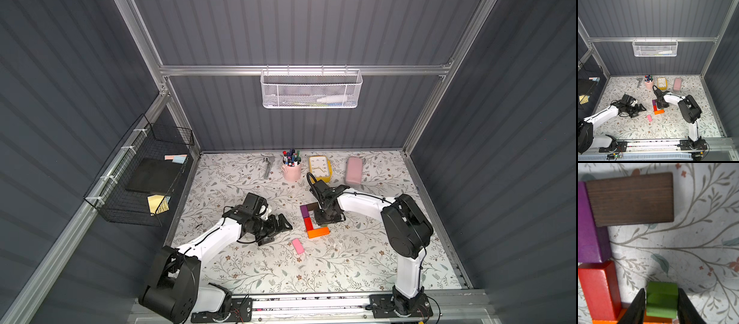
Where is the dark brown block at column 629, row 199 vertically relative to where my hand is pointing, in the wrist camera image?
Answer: up: 8.5cm
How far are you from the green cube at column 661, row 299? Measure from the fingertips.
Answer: 1.2cm
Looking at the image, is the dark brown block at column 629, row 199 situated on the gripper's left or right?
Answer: left
